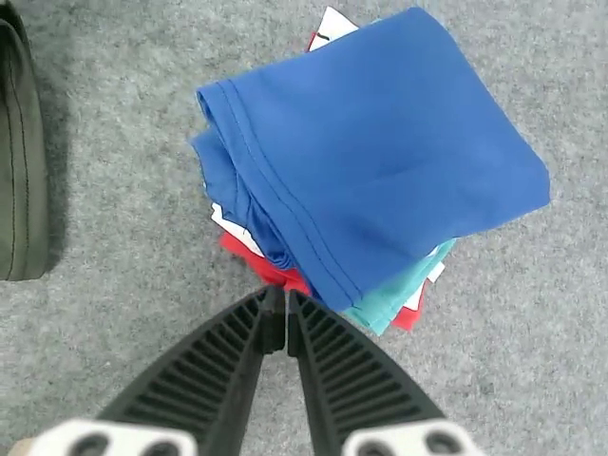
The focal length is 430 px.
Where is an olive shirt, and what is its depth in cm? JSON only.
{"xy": [19, 152], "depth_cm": 25.8}
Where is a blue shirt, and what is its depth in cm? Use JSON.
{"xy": [380, 152], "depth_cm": 24.1}
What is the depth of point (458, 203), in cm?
23.6
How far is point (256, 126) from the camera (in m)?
0.231
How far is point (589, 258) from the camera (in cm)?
37.5
